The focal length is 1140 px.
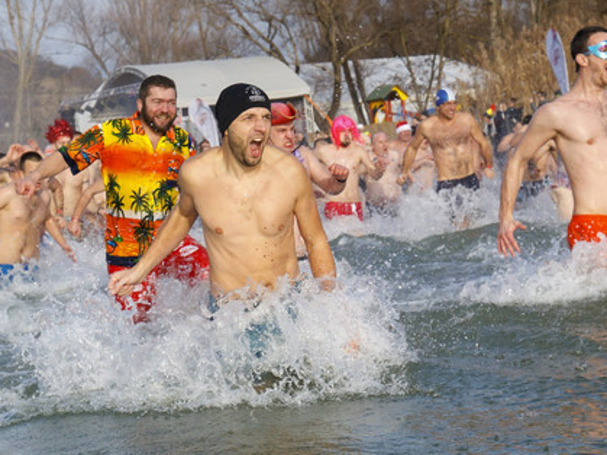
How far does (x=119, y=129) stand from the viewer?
6411mm

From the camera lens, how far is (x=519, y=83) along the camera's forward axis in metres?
22.8

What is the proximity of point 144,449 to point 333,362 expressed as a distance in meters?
1.01

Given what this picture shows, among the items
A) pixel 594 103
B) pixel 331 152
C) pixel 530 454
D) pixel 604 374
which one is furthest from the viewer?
pixel 331 152

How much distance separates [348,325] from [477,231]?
23.3 ft

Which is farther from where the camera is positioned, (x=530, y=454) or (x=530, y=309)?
(x=530, y=309)

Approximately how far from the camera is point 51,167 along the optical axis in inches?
259

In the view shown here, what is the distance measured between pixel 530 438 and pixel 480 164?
819 centimetres

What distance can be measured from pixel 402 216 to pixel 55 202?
405 centimetres

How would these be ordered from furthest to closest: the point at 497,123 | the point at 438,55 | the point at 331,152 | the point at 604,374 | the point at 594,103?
1. the point at 438,55
2. the point at 497,123
3. the point at 331,152
4. the point at 594,103
5. the point at 604,374

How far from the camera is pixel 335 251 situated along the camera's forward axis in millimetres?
11597

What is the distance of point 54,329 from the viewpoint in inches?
235

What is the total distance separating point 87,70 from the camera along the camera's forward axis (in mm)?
48747

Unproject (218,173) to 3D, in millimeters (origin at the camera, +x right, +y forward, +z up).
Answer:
(-368, 4956, 235)

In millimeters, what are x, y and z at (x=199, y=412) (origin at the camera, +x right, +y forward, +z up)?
(-456, 5055, -809)

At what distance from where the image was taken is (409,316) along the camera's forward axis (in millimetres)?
7176

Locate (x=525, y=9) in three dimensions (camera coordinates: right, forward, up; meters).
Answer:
(7.59, 38.83, 7.47)

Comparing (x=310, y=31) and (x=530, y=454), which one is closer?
(x=530, y=454)

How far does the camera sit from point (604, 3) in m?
31.2

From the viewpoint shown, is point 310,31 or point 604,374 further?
point 310,31

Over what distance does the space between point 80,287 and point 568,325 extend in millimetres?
5471

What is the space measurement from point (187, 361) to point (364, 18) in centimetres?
3119

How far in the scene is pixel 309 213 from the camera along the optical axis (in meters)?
4.91
